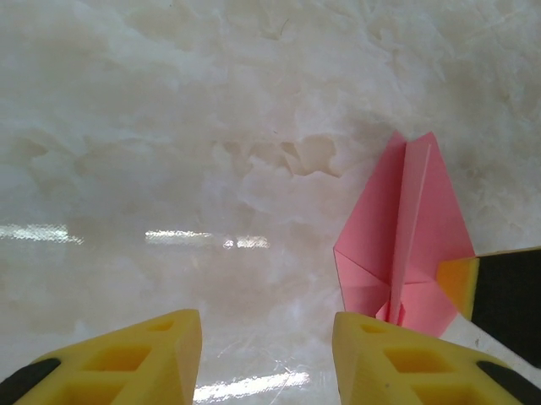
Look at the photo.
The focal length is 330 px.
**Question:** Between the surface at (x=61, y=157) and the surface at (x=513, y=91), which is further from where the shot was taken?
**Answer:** the surface at (x=513, y=91)

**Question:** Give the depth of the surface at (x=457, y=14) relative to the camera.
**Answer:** around 27.6cm

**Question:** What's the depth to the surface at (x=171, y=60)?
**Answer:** around 17.8cm

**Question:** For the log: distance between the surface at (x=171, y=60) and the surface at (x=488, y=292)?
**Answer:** around 20.2cm

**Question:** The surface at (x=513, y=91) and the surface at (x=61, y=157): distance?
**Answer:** around 36.7cm

